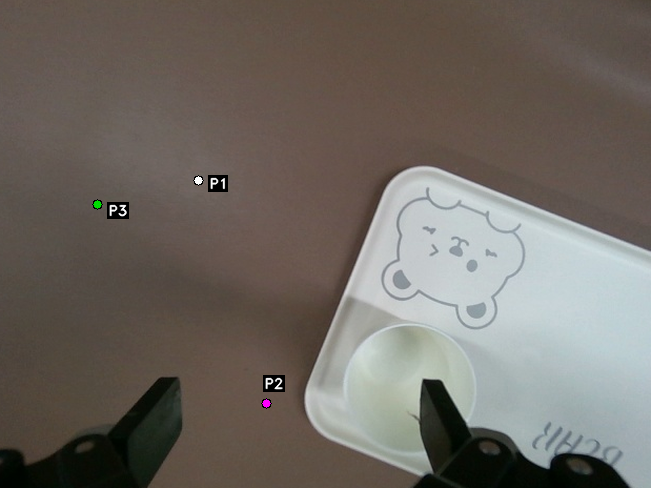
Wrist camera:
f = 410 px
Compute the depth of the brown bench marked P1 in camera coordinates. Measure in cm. 32.6
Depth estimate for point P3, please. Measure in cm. 32.8
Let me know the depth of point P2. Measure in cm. 31.9
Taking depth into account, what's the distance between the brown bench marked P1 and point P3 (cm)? 8.5
